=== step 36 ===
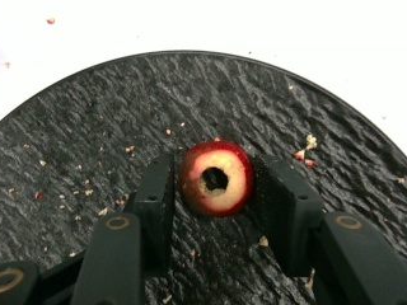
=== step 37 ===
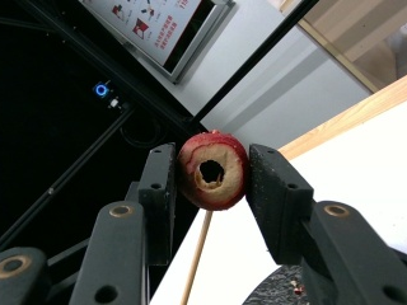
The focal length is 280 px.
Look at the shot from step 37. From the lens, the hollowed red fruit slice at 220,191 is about 10.7 centimetres away.
